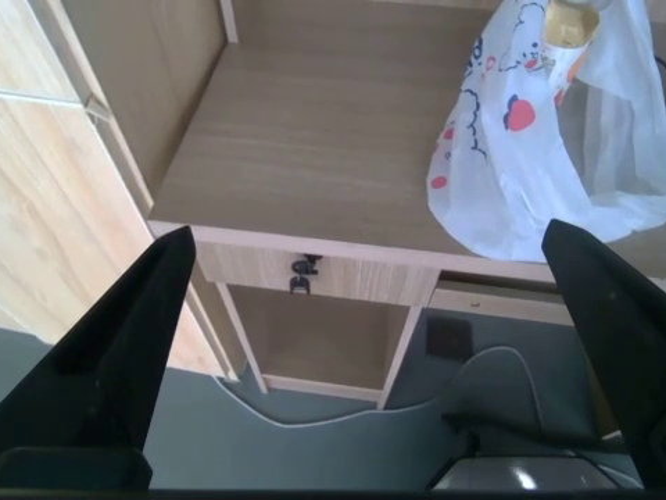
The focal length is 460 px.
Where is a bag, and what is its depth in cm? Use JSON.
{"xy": [508, 182], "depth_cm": 39.9}
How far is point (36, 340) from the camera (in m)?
1.25
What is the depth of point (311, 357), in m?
1.04
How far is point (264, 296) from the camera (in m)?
0.95
